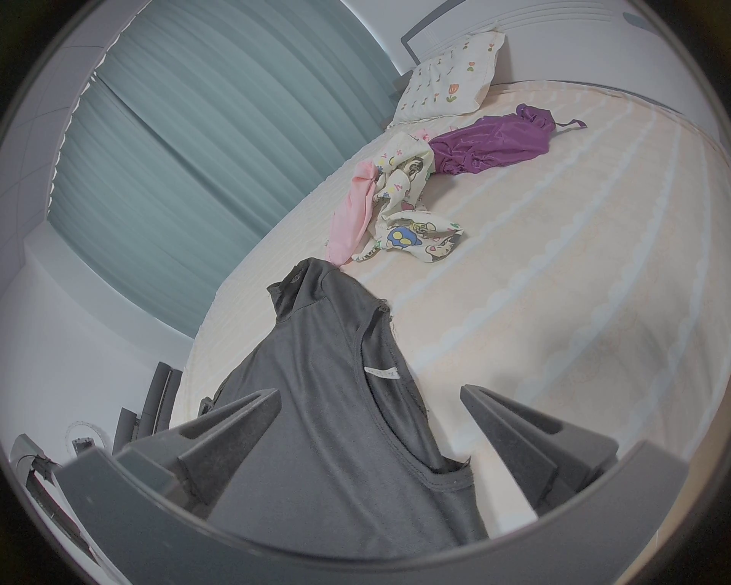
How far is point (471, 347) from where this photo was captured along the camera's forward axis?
159 millimetres

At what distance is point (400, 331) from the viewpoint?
0.213m

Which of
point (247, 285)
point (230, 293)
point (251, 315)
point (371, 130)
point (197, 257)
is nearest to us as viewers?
point (251, 315)

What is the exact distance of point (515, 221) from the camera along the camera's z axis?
0.193m

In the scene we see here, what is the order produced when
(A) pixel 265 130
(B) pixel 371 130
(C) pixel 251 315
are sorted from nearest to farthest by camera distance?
(C) pixel 251 315
(A) pixel 265 130
(B) pixel 371 130

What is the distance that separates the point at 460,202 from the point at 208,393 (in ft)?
2.495

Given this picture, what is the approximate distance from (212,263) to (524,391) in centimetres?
209.6

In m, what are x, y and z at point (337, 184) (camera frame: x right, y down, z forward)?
(-0.117, -0.463, 0.778)

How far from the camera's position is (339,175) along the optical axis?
875 millimetres

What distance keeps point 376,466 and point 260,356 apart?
0.299 meters

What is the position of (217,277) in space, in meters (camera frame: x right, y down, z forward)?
(-1.411, -0.147, 1.621)

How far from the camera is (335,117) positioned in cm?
109.2

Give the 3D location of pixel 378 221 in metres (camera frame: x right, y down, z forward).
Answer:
(0.021, -0.108, 0.290)

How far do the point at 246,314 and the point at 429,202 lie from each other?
57.7 centimetres

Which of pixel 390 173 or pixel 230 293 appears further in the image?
pixel 230 293

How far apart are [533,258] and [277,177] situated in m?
1.593

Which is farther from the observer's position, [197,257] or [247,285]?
[197,257]

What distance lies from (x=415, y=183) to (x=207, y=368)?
79.8cm

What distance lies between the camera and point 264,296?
52.7cm

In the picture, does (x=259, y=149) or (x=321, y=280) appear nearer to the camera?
(x=321, y=280)

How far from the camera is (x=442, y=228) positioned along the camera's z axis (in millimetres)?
224

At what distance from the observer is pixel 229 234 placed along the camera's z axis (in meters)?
1.408

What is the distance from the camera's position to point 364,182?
277 mm
